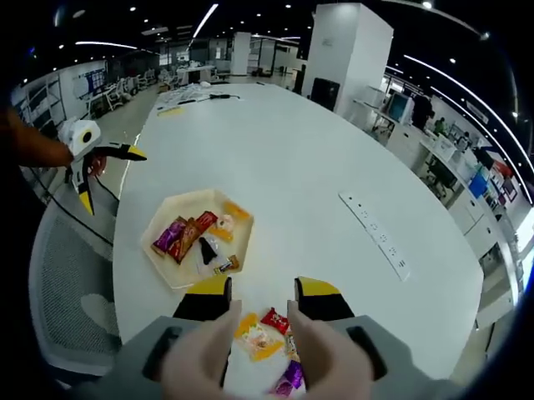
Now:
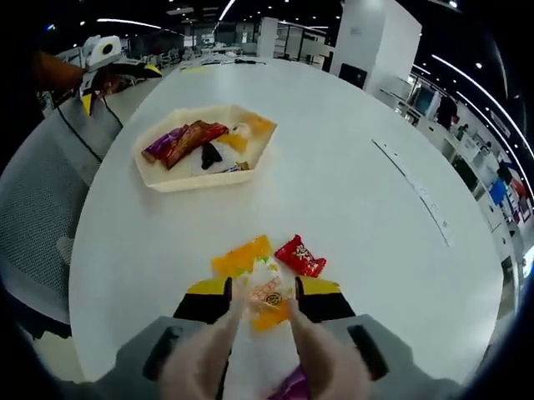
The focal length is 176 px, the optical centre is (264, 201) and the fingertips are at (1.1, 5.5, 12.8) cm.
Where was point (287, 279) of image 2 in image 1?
[269, 333]
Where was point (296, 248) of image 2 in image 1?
[272, 316]
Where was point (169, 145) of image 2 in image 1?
[174, 244]
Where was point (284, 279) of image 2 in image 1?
[267, 334]
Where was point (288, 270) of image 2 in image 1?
[269, 328]
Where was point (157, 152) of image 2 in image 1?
[165, 249]
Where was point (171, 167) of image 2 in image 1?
[180, 262]
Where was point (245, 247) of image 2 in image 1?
[243, 319]
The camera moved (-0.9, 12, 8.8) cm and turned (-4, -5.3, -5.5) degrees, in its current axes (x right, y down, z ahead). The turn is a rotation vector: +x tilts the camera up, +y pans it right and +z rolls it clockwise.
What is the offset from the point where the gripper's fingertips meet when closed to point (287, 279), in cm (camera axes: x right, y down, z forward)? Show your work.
Same point in image 1: (269, 333)
Lens distortion: too large to triangulate
Estimated depth: about 13.8 cm
Right of the camera: about 1.9 cm
Down from the camera: about 6.7 cm
From the fingertips = (right, down, depth) - fingertips = (1.9, 6.7, 13.8) - (1.1, 5.5, 12.8) = (0.8, 1.2, 1.0) cm
Is that point where the fingertips would close? maybe
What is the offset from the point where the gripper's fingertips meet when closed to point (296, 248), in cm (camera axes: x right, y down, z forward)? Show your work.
Same point in image 1: (272, 316)
Lens distortion: too large to triangulate
Estimated depth: about 15.1 cm
Right of the camera: about 2.8 cm
Down from the camera: about 4.2 cm
From the fingertips = (right, down, depth) - fingertips = (2.8, 4.2, 15.1) - (1.1, 5.5, 12.8) = (1.7, -1.3, 2.3) cm
Is that point where the fingertips would close? no
